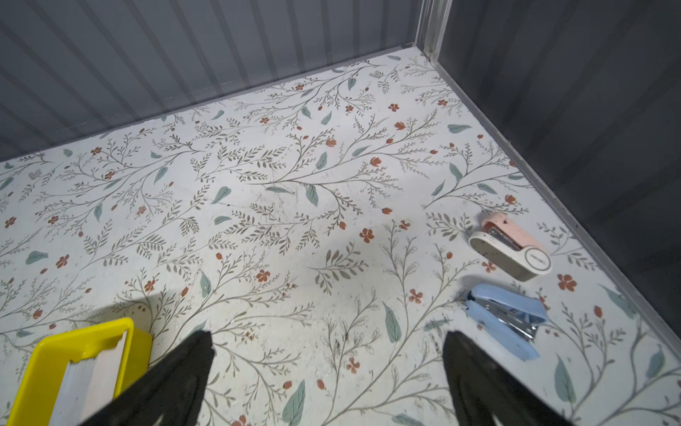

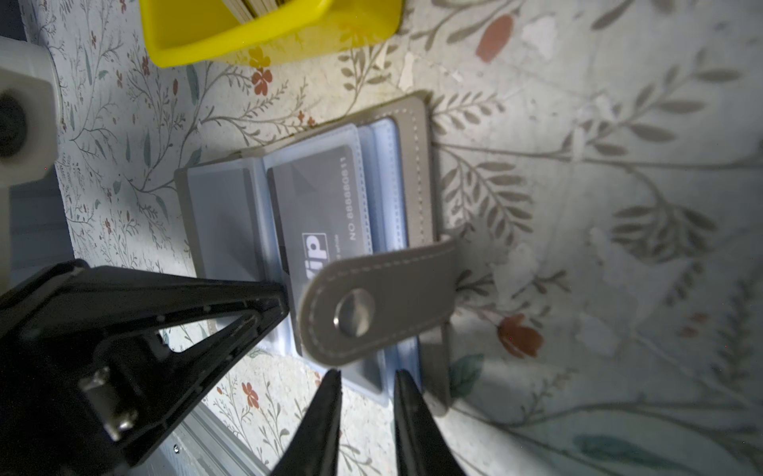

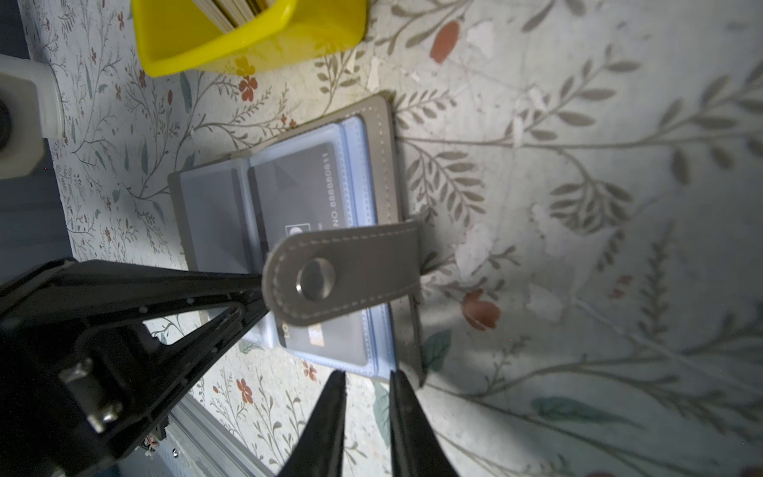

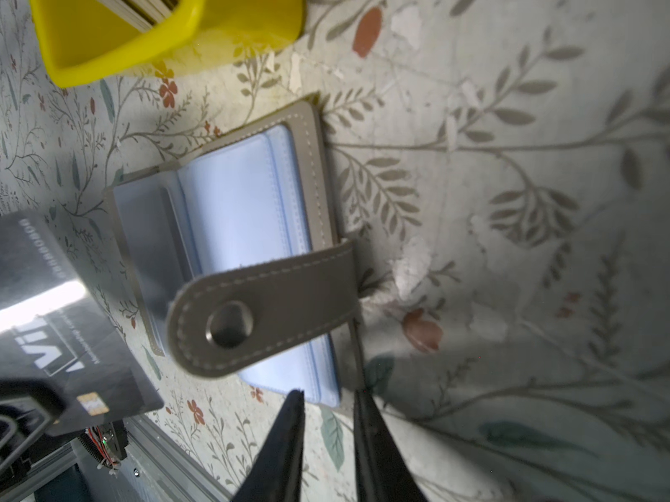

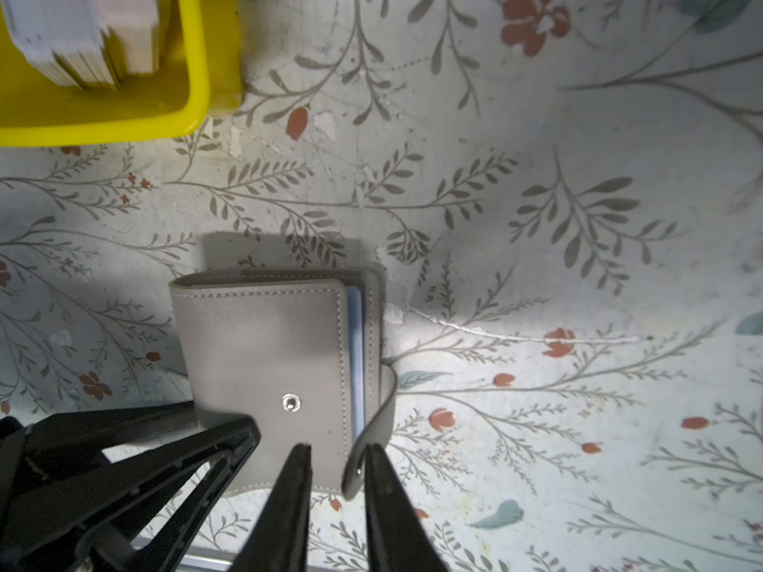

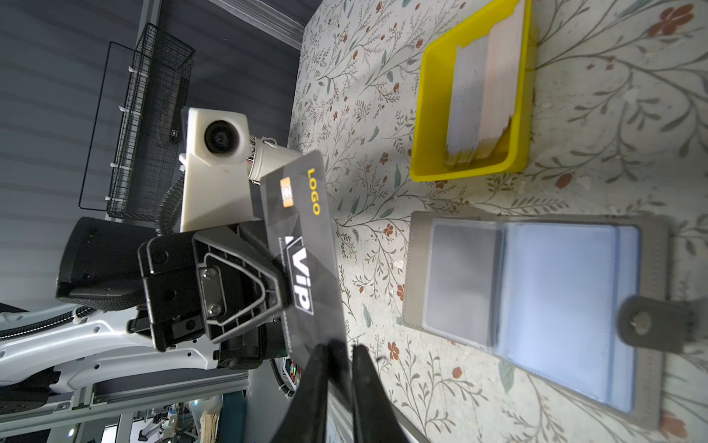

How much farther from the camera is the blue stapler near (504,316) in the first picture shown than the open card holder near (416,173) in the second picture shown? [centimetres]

12.0

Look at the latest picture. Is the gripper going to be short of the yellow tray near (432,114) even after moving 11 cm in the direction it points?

yes

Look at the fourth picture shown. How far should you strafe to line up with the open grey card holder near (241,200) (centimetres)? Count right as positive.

-3.1

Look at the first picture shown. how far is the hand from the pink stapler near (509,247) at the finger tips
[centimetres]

22.9

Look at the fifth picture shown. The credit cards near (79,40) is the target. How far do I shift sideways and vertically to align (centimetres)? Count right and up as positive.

(-6.5, +10.2)

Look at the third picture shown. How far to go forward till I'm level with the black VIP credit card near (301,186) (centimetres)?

4.6

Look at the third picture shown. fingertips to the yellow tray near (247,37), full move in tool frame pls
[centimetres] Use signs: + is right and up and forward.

(-3.1, +9.9, +2.5)

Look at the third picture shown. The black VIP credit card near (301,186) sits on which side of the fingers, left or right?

left

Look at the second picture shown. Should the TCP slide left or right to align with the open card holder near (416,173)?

right

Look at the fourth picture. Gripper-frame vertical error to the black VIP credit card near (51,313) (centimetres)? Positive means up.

+2.3

